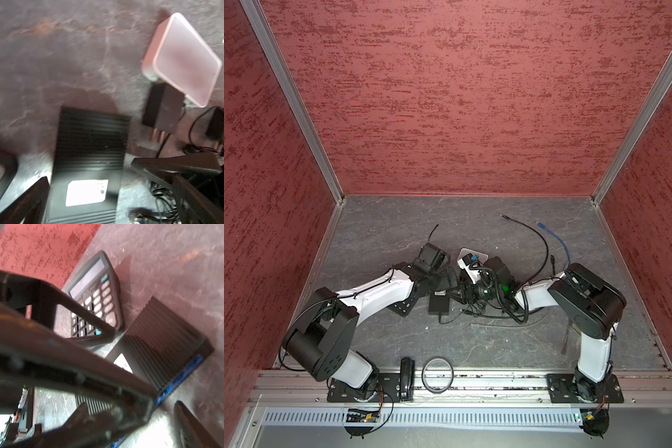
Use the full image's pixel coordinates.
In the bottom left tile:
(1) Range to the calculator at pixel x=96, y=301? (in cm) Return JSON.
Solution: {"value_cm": 22.0}
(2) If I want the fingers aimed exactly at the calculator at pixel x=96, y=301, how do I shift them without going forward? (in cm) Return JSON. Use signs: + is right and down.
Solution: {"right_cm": -4.9, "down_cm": -2.8}
